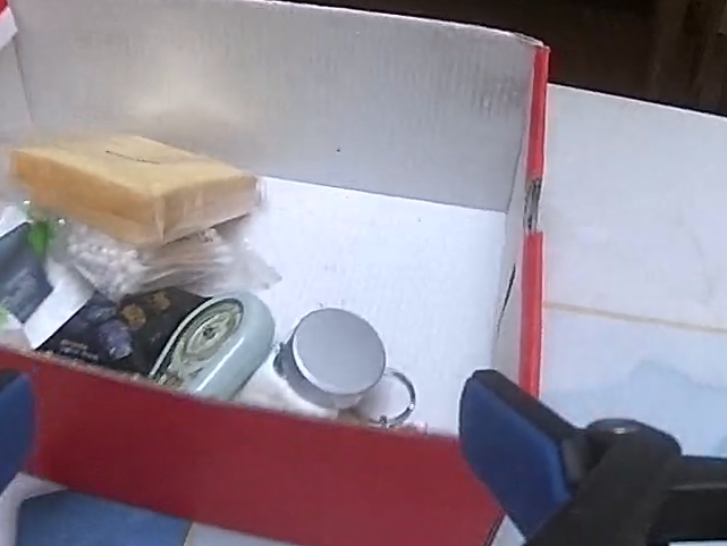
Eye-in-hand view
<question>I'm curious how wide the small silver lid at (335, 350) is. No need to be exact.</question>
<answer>Approximately 0.04 m.</answer>
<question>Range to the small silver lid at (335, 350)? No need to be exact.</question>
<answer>Looks like 0.34 m.</answer>
